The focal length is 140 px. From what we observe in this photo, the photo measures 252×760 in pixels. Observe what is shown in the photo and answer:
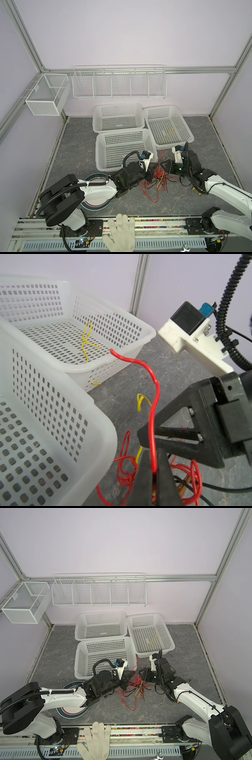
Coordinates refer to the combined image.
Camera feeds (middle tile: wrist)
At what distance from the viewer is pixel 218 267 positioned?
42.3 cm

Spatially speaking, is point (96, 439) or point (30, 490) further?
point (30, 490)

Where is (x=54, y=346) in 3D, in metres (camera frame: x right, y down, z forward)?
(-0.175, -0.078, 0.393)

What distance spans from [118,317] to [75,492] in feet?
1.25

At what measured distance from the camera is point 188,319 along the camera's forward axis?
13.7cm

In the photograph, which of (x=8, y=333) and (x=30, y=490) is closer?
(x=30, y=490)

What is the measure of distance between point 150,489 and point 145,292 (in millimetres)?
750

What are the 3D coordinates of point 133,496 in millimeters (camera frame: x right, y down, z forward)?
(4, 47, 62)

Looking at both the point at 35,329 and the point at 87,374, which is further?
the point at 35,329

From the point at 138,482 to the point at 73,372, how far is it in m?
0.16

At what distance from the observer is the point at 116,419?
11.28 inches

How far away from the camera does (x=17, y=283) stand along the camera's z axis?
39.4 cm

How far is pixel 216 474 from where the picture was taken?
0.778ft

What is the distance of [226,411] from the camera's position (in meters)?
0.09

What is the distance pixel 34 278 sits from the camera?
41.7cm

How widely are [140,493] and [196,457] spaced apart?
0.08 m

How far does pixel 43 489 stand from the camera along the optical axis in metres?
0.20
